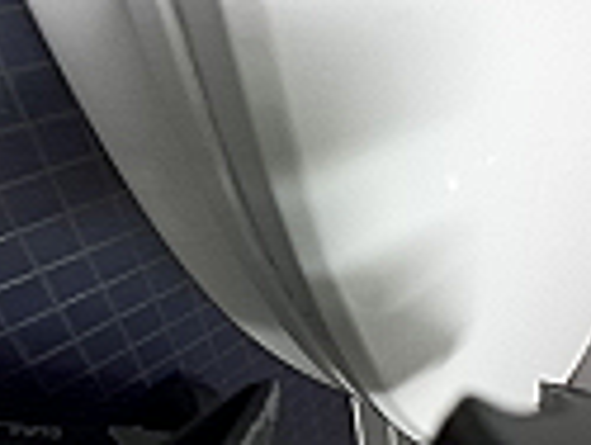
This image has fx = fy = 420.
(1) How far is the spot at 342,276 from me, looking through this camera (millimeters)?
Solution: roughly 113 millimeters
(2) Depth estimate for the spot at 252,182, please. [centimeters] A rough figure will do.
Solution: roughly 10 centimeters
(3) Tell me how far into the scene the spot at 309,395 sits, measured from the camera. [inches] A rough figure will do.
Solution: roughly 35 inches
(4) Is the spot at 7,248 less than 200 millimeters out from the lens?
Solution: no
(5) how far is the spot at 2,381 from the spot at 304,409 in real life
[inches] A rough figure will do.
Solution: roughly 22 inches
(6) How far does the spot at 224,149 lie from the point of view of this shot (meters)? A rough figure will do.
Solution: roughly 0.10 meters
